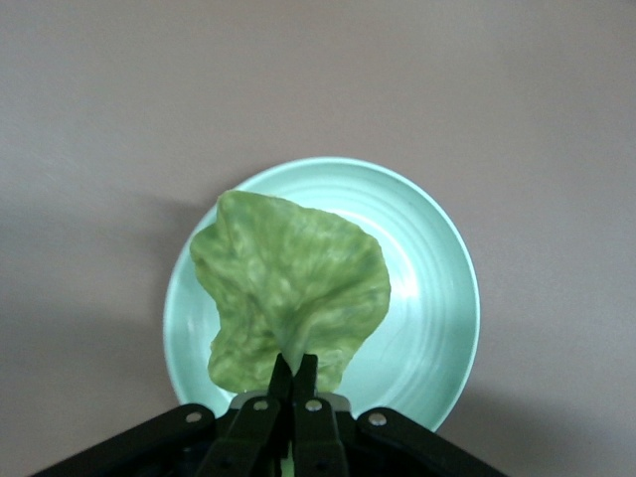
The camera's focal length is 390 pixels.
**Estimate depth: the spot at pixel (359, 93). (in centimetres) Format: JSON**
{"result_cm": 27.2}

**Estimate depth: the mint green plate near (427, 288). (in centimetres) Format: JSON**
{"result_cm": 26.4}

**Estimate depth: the spot at pixel (290, 313). (in centimetres) Format: JSON**
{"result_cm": 15.0}

